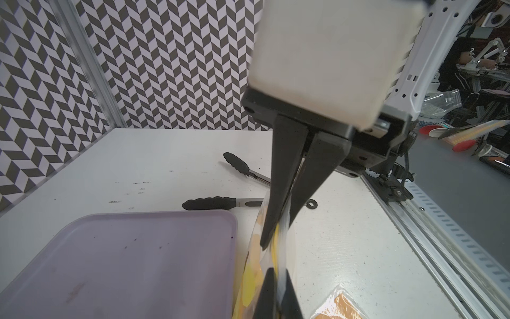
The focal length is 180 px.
Is the lilac plastic tray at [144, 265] leftward or rightward of the gripper? Answer in a sentence.
Answer:
The lateral correction needed for the lilac plastic tray is to the left.
would 40 mm of forward travel leave the gripper short of the lilac plastic tray
True or false?
Answer:
true
